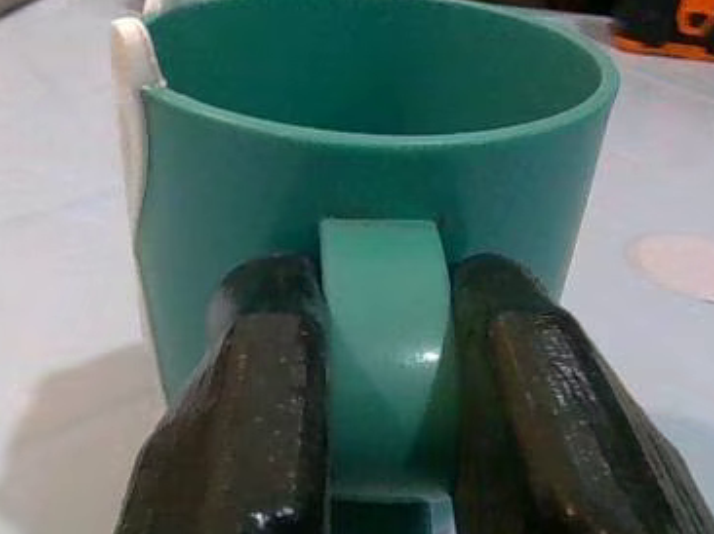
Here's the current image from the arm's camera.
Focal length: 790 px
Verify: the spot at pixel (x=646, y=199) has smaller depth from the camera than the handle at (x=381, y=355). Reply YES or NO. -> NO.
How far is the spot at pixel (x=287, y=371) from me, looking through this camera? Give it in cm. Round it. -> 7 centimetres.
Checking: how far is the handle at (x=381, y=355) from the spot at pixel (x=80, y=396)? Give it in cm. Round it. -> 14 centimetres.
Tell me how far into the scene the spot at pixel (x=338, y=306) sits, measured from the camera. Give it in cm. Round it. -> 9 centimetres.
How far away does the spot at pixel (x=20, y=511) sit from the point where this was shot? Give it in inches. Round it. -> 7 inches.
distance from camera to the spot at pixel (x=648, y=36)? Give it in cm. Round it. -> 52 centimetres.
